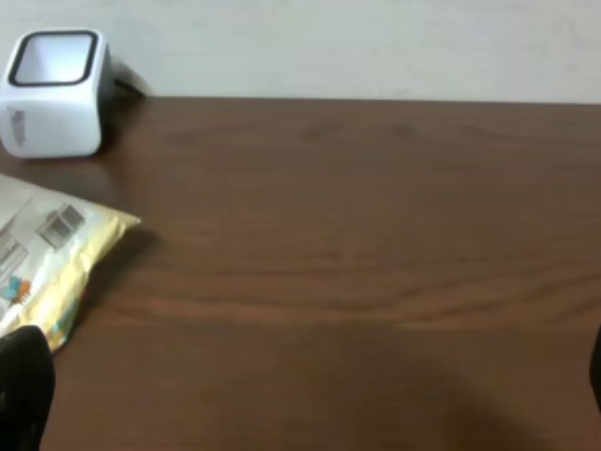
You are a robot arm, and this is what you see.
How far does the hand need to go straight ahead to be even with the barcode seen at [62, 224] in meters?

0.184

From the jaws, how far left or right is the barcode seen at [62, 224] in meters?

0.141 to the left

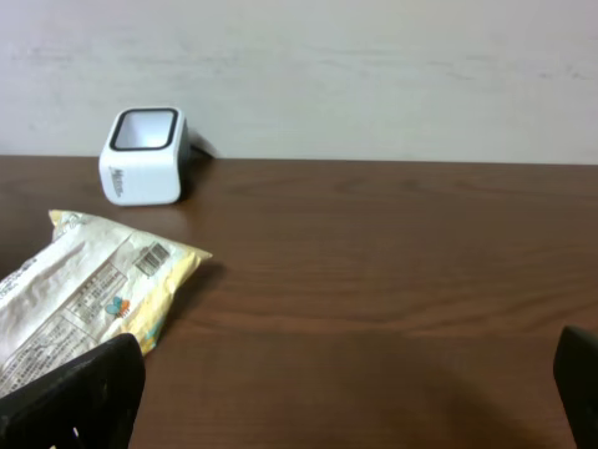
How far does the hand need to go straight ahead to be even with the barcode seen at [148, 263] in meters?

0.177

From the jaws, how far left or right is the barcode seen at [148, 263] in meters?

0.140 to the left

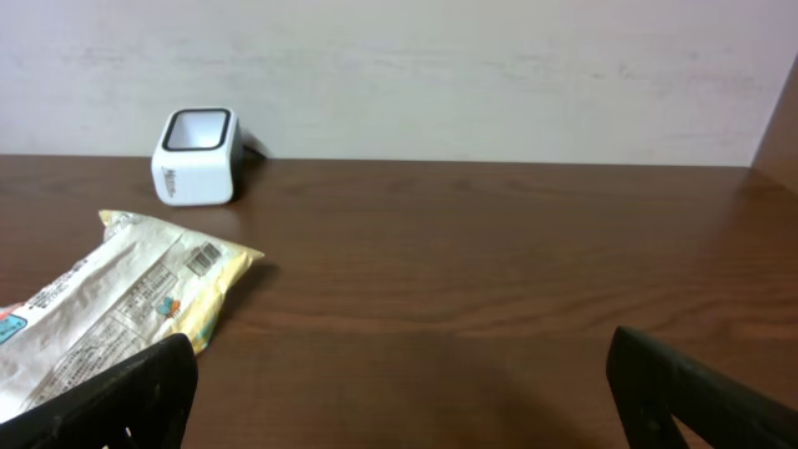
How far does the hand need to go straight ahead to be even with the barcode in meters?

0.184

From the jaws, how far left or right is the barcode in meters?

0.139 to the left

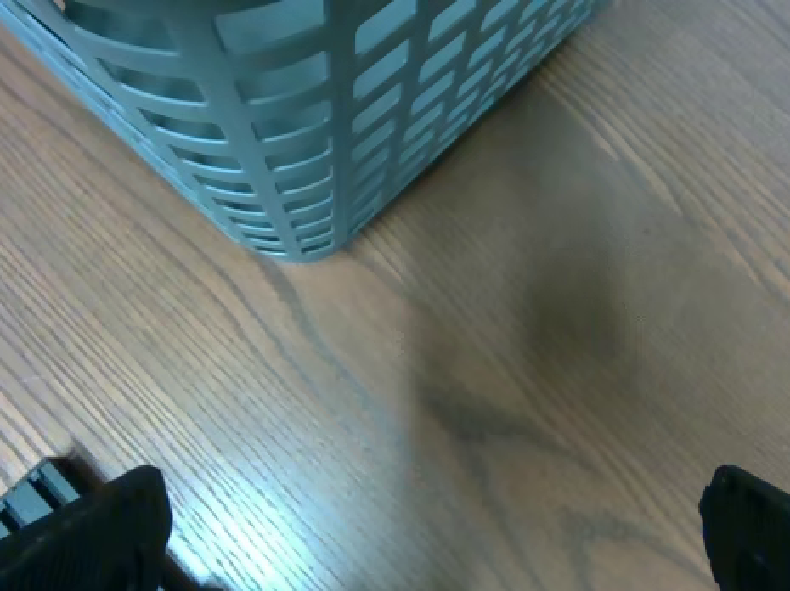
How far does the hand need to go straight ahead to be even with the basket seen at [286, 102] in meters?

0.096

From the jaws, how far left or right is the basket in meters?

0.041 to the left

